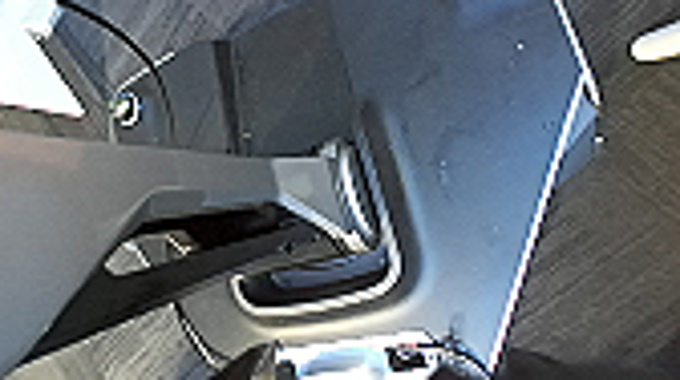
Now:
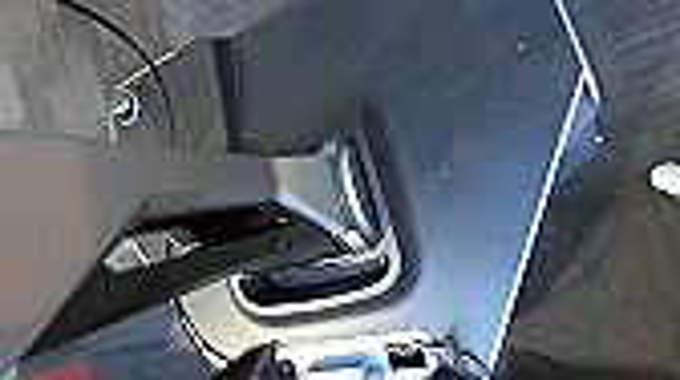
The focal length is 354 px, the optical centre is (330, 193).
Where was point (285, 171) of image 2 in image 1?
[284, 172]
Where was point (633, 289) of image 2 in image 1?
[674, 164]
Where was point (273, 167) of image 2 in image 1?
[272, 168]
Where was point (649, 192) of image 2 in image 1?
[640, 68]
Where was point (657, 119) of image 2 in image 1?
[613, 1]
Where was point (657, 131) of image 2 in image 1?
[619, 11]
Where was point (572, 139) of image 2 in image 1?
moved
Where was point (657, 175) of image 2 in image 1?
[640, 50]
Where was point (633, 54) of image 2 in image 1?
out of view
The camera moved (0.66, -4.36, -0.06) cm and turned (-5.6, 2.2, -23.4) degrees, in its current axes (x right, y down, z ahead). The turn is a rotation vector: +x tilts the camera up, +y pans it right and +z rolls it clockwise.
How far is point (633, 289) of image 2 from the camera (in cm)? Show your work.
Match in image 1: (674, 164)
Lens distortion: small
With the camera's turn undone = (674, 164) rotated by (5.6, -2.2, 23.4) degrees = (638, 263)
Shift in y = 263 - 289 = -26 px
Pixels from centre = 263 - 193 = 70 px
Depth = (focal length * move down - pixels from centre * move ahead) / shift = (354 * (-4.36) - 70 * (-0.06)) / (-26) = (-1543.44 - (-4.2)) / (-26) = -1539.24 / (-26) = 59.2 cm
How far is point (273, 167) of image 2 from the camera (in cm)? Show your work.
Match in image 1: (272, 168)
Lens distortion: small
With the camera's turn undone = (272, 168) rotated by (5.6, -2.2, 23.4) degrees = (279, 109)
Shift in y = 109 - 167 = -58 px
Pixels from centre = 109 - 193 = -84 px
Depth = (focal length * move down - pixels from centre * move ahead) / shift = (354 * (-4.36) - (-84) * (-0.06)) / (-58) = (-1543.44 - 5.04) / (-58) = -1548.48 / (-58) = 26.7 cm
